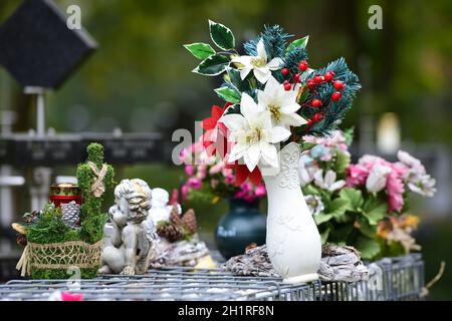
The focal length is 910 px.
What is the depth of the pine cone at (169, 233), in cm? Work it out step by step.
Endpoints: (157, 226), (182, 238)
Physical span: about 14.4 cm
Span in pixels = sqrt((182 - 157)^2 + (238 - 226)^2) = 28 px
Distance = focal length * physical span / span in pixels = 910 * 14.4 / 28 = 468.0 cm
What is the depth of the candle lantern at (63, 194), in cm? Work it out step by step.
Endpoints: (49, 197), (81, 197)
Physical span: about 13.8 cm
Span in pixels = 81 - 49 = 32 px
Distance = focal length * physical span / span in pixels = 910 * 13.8 / 32 = 392.4 cm
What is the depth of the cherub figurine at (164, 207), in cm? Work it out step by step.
Endpoints: (156, 187), (156, 225)
Physical span: about 19.9 cm
Span in pixels = 225 - 187 = 38 px
Distance = focal length * physical span / span in pixels = 910 * 19.9 / 38 = 476.6 cm
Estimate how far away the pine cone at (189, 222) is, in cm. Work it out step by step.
Endpoints: (188, 209), (193, 234)
Physical span: about 13.6 cm
Span in pixels = sqrt((193 - 188)^2 + (234 - 209)^2) = 25 px
Distance = focal length * physical span / span in pixels = 910 * 13.6 / 25 = 495.0 cm
